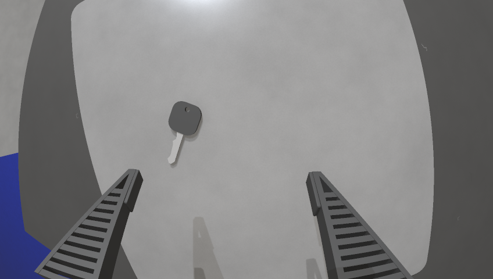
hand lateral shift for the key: left 3.4 cm
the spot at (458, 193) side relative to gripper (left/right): right
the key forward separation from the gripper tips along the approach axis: 5.8 cm
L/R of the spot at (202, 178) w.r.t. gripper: left
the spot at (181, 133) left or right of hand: left
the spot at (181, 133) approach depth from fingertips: 5.5 cm
